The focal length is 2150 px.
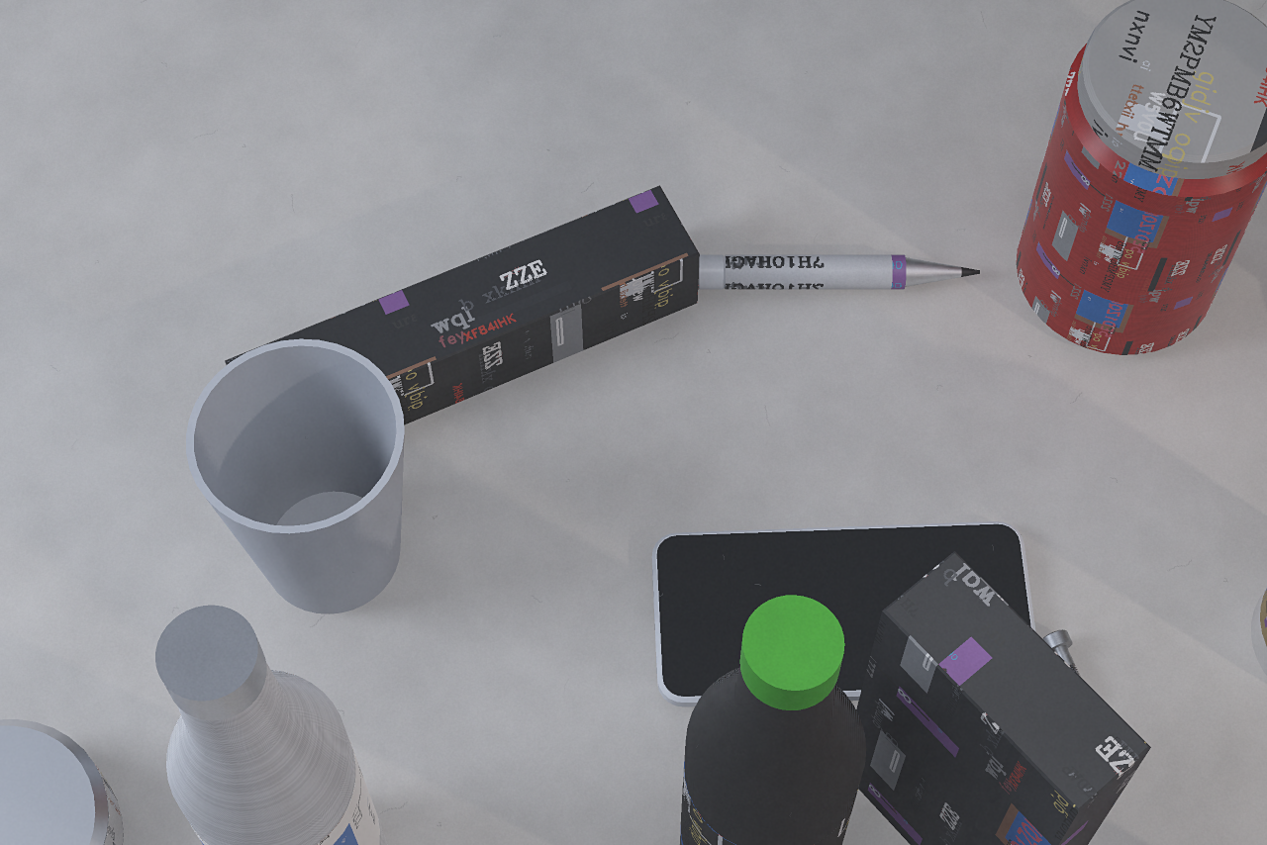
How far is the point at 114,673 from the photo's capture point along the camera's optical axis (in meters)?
0.87

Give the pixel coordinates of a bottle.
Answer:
(775, 737)

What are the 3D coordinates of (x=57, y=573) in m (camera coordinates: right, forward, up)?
(-0.239, 0.892, -0.063)

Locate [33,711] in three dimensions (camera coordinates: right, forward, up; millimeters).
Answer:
(-242, 864, -116)

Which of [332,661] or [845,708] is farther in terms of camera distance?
[332,661]

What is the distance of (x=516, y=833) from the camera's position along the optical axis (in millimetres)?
840

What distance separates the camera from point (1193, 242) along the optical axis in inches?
33.51

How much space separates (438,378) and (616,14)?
0.23m

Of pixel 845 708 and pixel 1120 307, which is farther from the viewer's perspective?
pixel 1120 307

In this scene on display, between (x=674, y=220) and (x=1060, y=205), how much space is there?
6.42 inches

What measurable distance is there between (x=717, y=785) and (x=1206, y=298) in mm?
348

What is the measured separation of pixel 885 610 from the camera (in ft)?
2.31

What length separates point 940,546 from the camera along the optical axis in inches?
34.91

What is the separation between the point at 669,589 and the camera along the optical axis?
878 mm

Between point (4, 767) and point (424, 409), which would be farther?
point (424, 409)

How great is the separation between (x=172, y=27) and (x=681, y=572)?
37.2 cm

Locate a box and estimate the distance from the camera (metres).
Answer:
[523,305], 0.901 metres

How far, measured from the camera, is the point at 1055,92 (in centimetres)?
100.2

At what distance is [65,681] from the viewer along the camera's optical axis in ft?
2.85
